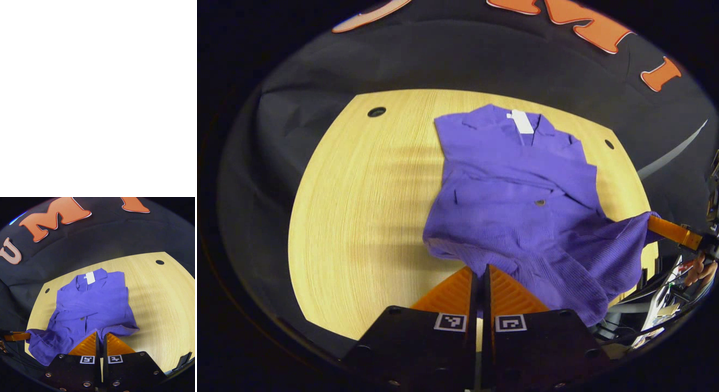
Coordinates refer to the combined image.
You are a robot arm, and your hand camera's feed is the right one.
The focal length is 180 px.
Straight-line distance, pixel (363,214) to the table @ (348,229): 47 mm.
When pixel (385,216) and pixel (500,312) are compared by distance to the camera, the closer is pixel (500,312).
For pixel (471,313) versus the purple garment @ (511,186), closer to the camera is pixel (471,313).
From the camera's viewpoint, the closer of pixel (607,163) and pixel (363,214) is pixel (363,214).
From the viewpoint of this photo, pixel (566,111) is 492 mm away.
